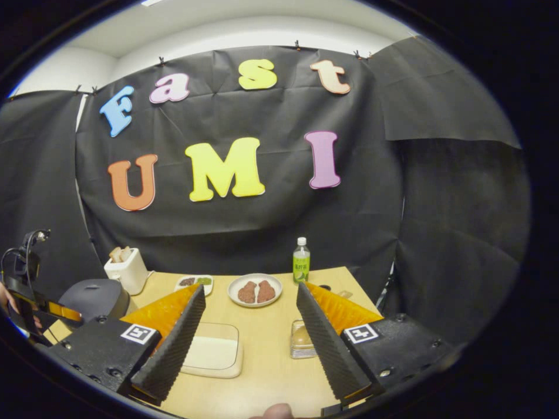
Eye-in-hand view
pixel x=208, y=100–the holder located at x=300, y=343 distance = 111 cm
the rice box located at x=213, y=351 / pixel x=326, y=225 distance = 78 cm
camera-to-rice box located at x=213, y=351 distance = 33 cm
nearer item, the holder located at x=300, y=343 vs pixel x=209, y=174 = The holder located at x=300, y=343
